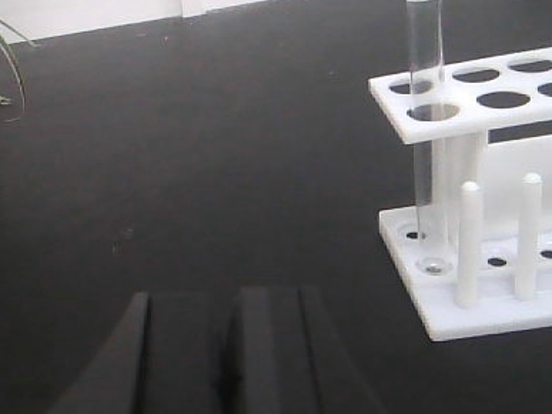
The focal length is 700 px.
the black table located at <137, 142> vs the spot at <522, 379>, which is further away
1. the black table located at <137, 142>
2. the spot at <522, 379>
1
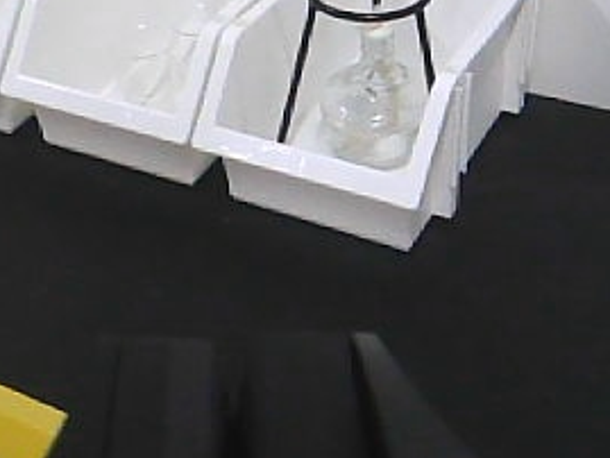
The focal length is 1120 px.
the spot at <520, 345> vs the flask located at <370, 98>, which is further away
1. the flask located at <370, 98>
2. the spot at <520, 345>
1
